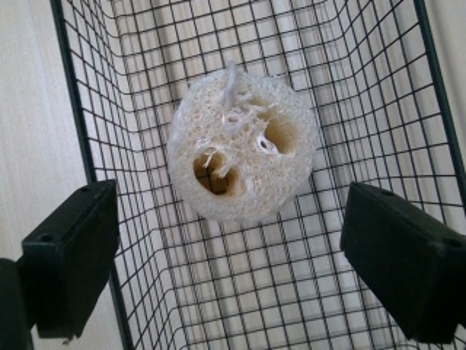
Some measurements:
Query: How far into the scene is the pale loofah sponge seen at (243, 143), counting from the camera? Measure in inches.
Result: 5.0 inches
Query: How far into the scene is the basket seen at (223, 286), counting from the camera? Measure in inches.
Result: 8.1 inches
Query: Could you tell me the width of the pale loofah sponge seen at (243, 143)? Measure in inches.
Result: 2.3 inches
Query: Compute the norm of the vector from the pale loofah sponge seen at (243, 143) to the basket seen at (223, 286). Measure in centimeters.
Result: 11.8 centimeters
